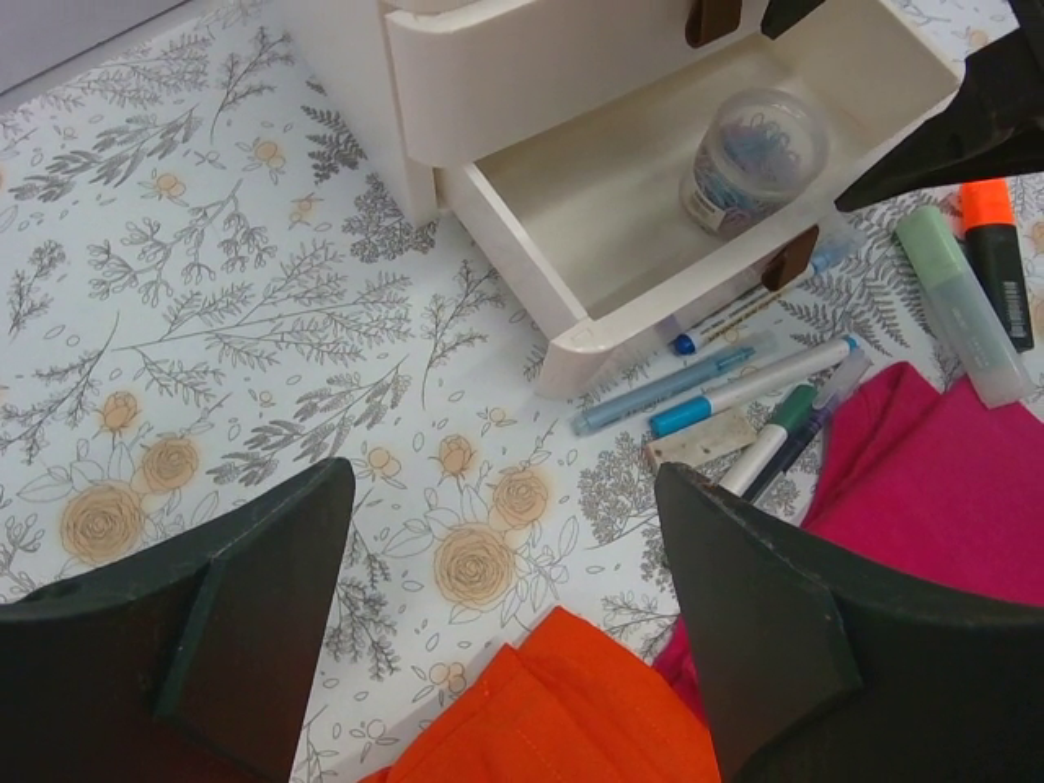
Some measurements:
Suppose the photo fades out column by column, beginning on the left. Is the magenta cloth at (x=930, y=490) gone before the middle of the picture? no
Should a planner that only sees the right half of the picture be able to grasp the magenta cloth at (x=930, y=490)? yes
